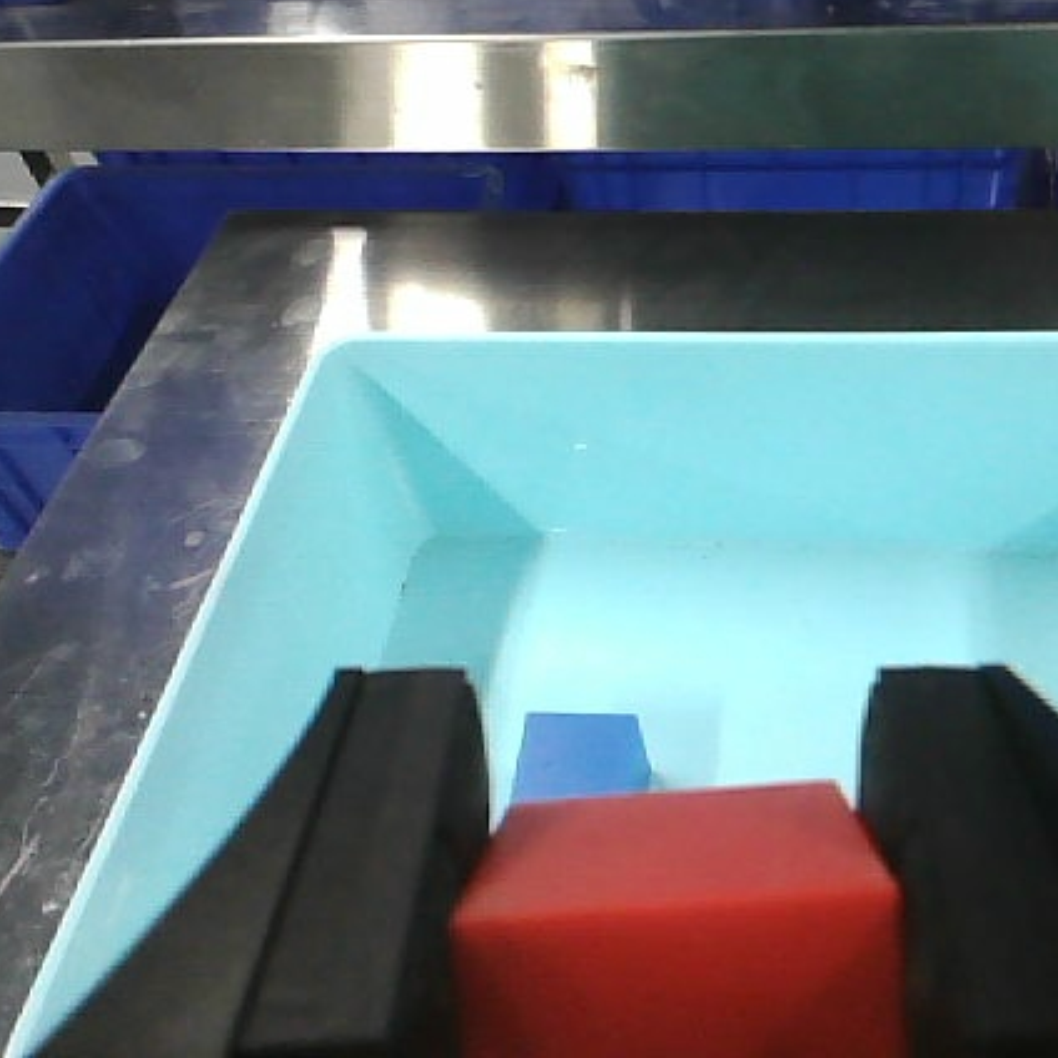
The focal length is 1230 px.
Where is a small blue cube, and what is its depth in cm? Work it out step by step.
Pixel: (585, 749)
Edge pixels: (518, 759), (645, 747)
Size in pixels = √((645 - 518)² + (759 - 747)²) = 128 px
Real size ≈ 3.8 cm
Distance = focal length · real size / size in pixels = 1230 · 3.8 / 128 = 36.5 cm
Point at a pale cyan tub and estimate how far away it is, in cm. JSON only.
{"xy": [245, 610], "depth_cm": 34.5}
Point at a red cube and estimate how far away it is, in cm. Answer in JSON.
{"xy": [682, 924], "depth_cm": 8.7}
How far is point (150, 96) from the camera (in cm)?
56.7
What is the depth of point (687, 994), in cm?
8.8
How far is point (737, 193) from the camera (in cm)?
106.9
